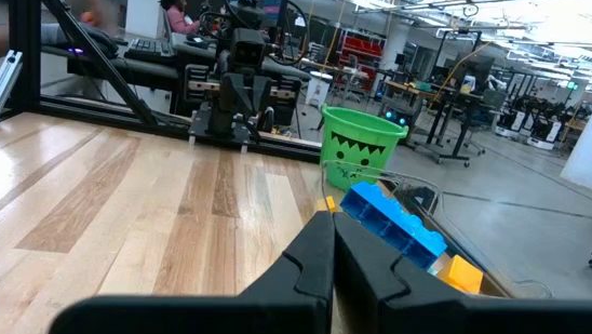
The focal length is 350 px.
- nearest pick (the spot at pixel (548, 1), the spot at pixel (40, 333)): the spot at pixel (40, 333)
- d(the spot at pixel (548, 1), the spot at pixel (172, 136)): 261 inches
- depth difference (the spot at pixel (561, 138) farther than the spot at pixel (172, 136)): 199 inches
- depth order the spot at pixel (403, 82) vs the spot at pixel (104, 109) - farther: the spot at pixel (403, 82)
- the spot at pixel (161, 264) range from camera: 14 inches
